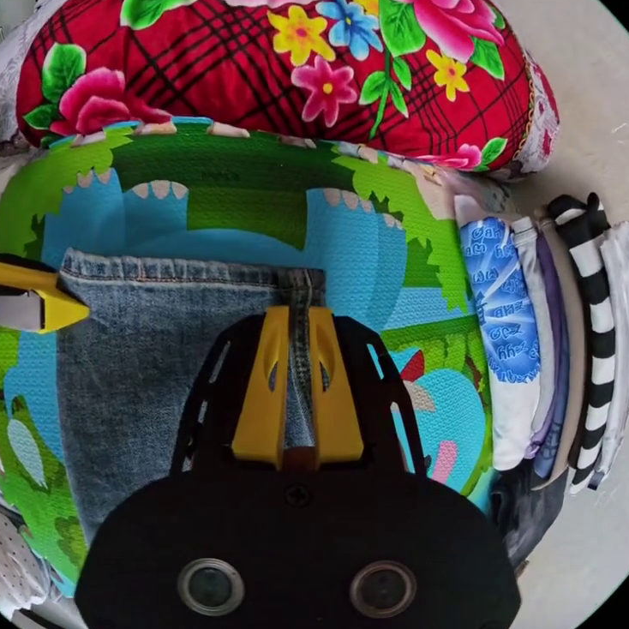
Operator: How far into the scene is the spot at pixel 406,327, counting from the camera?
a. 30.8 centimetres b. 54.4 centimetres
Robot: a.
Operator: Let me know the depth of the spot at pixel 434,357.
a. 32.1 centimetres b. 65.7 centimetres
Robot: a.
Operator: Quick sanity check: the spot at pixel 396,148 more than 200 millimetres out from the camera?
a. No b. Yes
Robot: b.
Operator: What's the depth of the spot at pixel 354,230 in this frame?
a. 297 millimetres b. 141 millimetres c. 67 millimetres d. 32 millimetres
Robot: a.
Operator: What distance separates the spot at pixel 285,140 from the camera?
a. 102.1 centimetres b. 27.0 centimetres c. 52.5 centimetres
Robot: b.
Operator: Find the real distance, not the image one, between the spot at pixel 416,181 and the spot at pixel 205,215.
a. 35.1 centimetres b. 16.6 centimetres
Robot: a.
